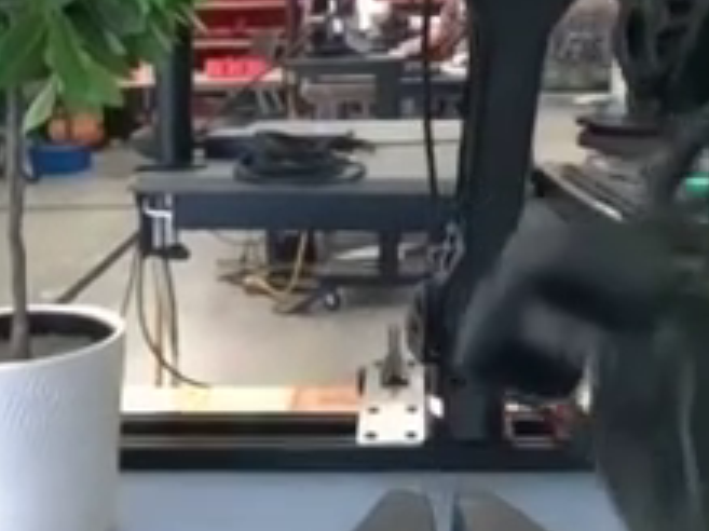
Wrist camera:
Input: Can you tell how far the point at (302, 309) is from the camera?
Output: around 396 cm
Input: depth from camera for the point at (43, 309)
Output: around 70 cm
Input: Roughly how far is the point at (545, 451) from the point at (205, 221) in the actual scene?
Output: around 58 cm
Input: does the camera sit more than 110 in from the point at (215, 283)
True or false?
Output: true
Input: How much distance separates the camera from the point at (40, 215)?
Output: around 520 cm
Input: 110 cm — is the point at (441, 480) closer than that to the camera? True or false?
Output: true
